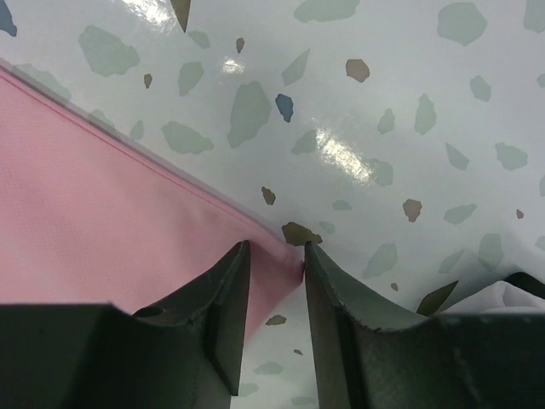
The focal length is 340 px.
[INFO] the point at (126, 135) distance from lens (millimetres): 136
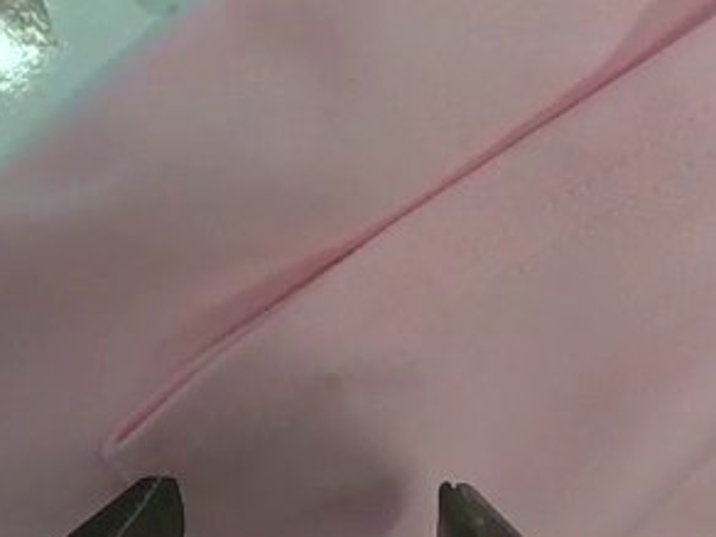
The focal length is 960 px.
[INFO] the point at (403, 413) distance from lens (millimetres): 165
